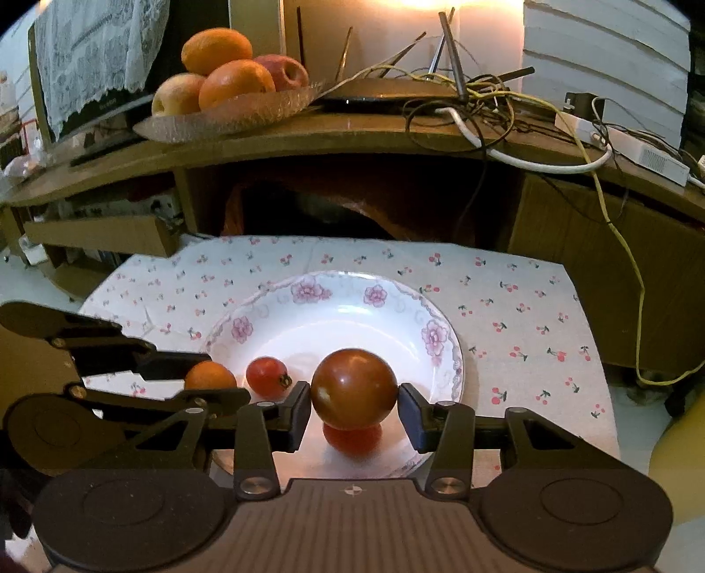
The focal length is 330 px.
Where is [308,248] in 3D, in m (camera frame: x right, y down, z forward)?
(-0.053, -0.070, 0.362)

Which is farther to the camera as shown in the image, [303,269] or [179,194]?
[179,194]

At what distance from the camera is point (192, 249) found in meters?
0.383

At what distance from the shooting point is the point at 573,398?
198mm

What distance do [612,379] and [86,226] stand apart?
1.030 meters

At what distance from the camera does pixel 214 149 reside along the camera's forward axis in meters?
0.298

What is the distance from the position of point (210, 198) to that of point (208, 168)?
44 mm

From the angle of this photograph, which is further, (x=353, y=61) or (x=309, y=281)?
(x=353, y=61)

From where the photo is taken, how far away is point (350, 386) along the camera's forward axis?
4.97 inches

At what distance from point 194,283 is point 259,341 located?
0.145 m

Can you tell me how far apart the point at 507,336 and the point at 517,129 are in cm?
24.7

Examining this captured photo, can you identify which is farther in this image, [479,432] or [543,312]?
[543,312]

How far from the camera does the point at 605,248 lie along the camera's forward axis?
277 millimetres

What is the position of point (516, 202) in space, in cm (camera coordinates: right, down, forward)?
(17.0, -11.4, 30.3)

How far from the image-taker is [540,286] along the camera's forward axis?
0.288 meters

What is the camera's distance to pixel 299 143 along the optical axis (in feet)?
0.946

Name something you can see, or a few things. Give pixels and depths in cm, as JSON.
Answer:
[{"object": "wooden shelf", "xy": [352, 132], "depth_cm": 27.6}, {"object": "brown-red round fruit", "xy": [354, 388], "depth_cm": 12.6}, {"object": "small orange fruit", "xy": [209, 375], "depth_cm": 17.6}, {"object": "white floral plate", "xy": [396, 299], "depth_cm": 25.3}, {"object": "cherry-print cloth", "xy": [520, 308], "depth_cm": 26.9}]

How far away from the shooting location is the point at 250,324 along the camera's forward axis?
254 millimetres
